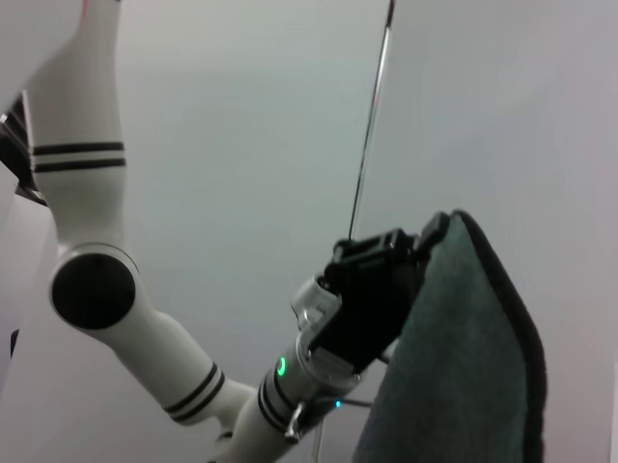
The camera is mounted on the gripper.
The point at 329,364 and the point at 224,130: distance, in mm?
426 mm

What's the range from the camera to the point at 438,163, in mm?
784 mm

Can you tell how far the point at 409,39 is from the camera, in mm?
804 mm

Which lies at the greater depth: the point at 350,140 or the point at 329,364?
the point at 350,140

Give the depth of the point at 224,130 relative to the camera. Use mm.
748 mm

